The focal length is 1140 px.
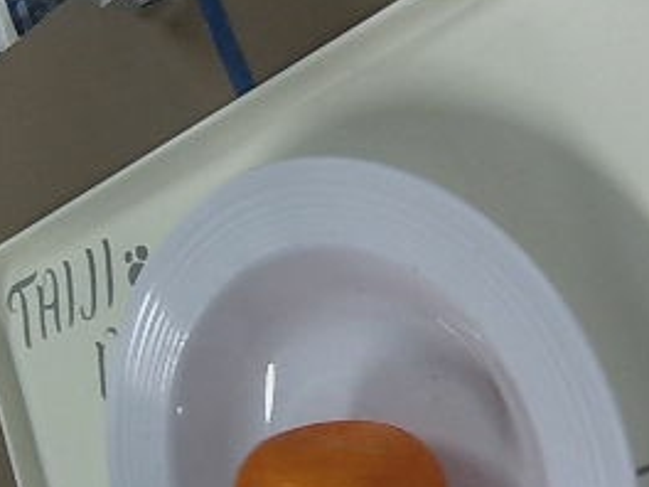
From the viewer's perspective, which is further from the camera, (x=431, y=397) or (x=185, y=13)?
(x=185, y=13)

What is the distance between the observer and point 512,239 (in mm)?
368

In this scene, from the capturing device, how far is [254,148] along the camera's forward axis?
0.434 meters

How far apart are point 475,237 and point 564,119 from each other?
0.152ft

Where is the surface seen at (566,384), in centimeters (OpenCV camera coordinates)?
(7.6, 4.4, 35.6)

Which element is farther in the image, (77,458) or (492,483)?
(77,458)

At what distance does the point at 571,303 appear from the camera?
1.176 ft

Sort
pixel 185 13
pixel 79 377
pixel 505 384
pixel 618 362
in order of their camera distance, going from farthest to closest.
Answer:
pixel 79 377, pixel 185 13, pixel 505 384, pixel 618 362

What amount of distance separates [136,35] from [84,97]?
41mm

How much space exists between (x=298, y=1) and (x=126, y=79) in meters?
0.094

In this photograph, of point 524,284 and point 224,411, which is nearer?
point 524,284

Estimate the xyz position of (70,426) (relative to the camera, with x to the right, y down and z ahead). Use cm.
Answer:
(-11.4, 8.2, 51.0)

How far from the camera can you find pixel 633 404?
34.7 cm

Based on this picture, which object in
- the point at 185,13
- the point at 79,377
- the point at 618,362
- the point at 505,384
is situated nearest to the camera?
the point at 618,362

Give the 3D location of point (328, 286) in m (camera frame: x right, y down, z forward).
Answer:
(0.001, 0.016, 0.414)

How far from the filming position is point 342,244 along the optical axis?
40.3 centimetres

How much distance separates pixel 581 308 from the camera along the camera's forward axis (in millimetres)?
356

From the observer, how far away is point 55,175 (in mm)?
505

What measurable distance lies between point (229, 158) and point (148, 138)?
4.5 centimetres

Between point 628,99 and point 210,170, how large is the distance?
6.83 inches

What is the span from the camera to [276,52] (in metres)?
0.423

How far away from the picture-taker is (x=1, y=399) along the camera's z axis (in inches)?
20.70

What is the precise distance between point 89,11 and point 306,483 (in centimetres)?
24.0
